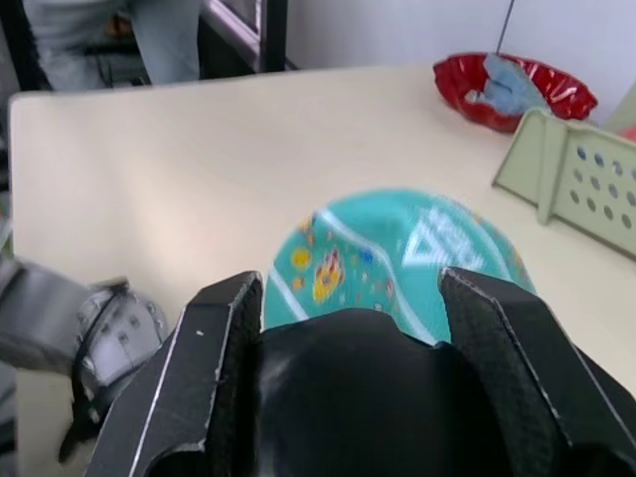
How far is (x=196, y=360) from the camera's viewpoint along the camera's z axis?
2.64 inches

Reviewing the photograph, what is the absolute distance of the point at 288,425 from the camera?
0.220ft

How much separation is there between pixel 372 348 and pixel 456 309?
2.0cm

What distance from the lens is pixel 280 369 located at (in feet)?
0.243

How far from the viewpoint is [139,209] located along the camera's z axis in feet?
1.761

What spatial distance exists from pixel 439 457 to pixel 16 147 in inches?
27.21

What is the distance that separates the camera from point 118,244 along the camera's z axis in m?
0.492

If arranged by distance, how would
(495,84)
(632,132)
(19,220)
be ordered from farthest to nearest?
(495,84)
(632,132)
(19,220)

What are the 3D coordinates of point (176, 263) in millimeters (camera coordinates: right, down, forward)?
(-133, 23, 477)

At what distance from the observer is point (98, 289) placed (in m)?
0.320

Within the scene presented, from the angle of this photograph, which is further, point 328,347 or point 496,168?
point 496,168

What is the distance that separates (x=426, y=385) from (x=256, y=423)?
25mm

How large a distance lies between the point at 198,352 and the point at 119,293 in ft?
0.903

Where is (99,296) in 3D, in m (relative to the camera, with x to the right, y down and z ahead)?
(-0.137, 0.036, 0.315)

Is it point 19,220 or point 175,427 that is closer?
point 175,427

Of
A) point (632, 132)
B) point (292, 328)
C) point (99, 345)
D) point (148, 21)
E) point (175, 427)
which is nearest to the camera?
point (175, 427)

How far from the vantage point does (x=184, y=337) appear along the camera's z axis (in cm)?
7.1

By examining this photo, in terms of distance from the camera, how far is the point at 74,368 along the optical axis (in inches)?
11.57

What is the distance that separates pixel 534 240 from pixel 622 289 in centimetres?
9.3

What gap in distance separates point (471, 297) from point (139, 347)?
0.262 m

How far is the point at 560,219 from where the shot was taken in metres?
0.564

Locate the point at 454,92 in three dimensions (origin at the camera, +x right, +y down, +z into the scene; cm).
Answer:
(19.7, -21.3, 76.3)
